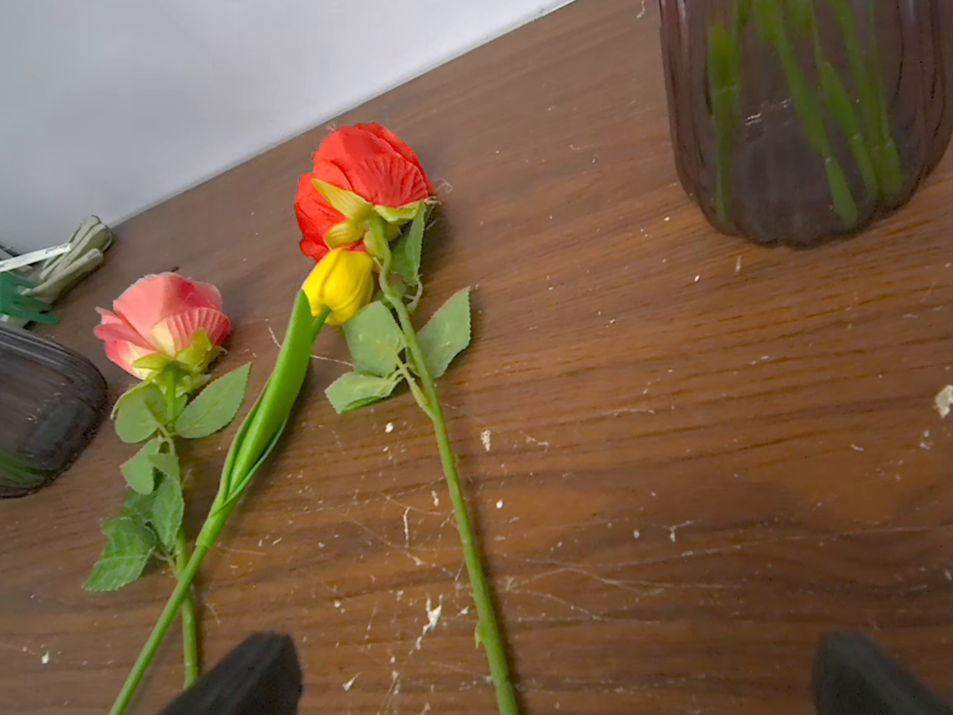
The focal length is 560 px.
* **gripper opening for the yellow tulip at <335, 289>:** 4.5cm
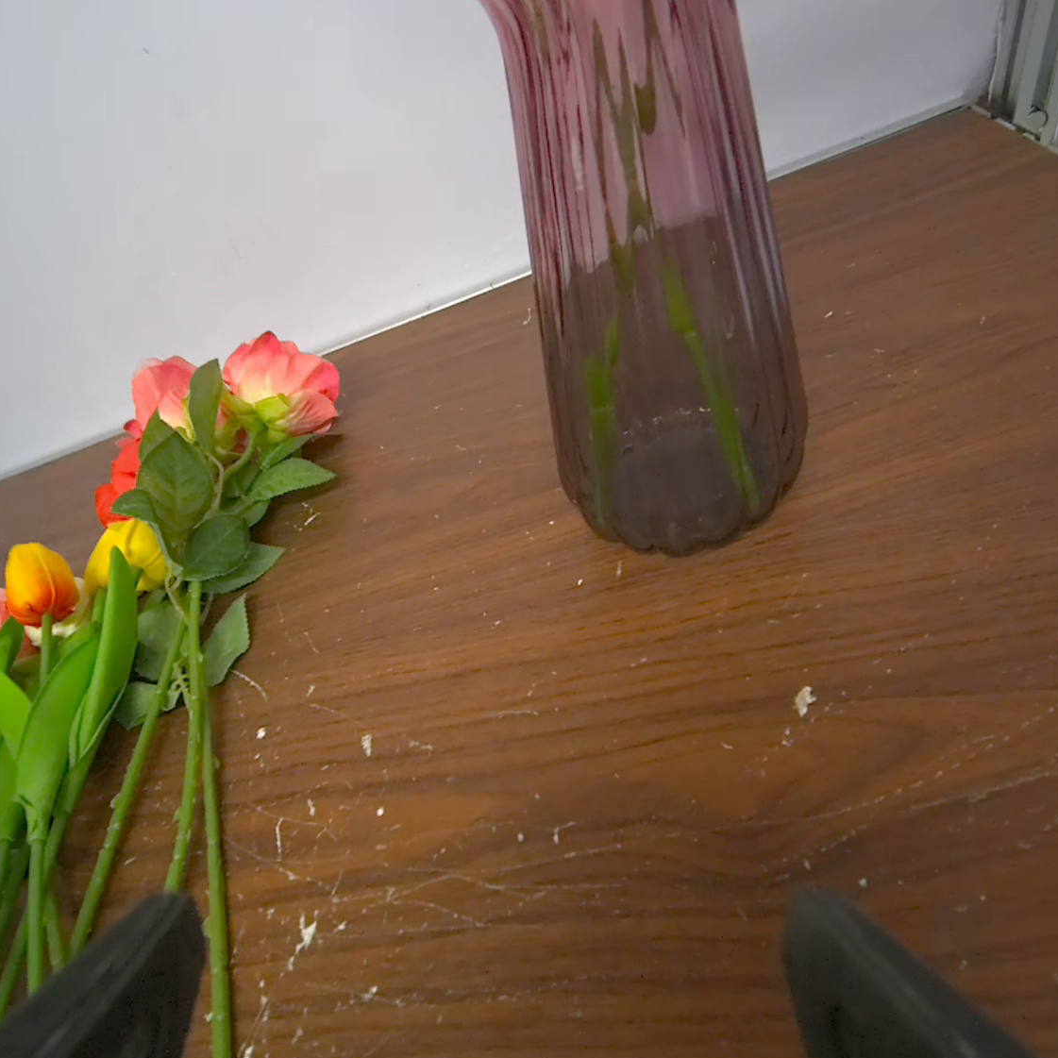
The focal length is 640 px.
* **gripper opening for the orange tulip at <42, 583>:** 3.6cm
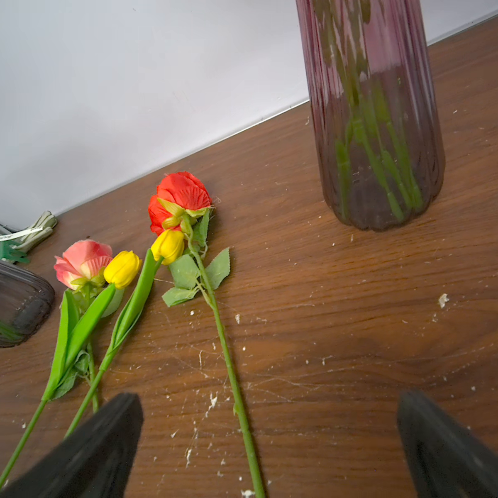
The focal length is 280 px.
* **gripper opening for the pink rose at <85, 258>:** 5.2cm
